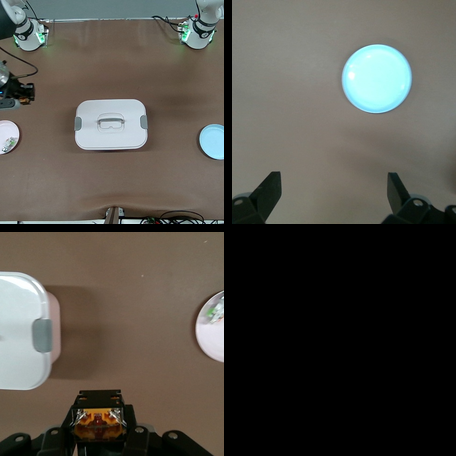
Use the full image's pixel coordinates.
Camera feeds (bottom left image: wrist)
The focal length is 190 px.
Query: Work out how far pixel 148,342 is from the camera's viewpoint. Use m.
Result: Pixel 148,342 sits about 0.505 metres away.
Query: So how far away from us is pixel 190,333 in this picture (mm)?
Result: 490 millimetres from the camera.
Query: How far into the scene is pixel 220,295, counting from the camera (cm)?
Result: It's 45.1 centimetres away.
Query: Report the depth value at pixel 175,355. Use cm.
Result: Estimated at 50.4 centimetres.
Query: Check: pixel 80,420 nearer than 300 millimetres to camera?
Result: yes
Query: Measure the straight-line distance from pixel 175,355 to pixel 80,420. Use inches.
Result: My estimate is 16.7 inches.
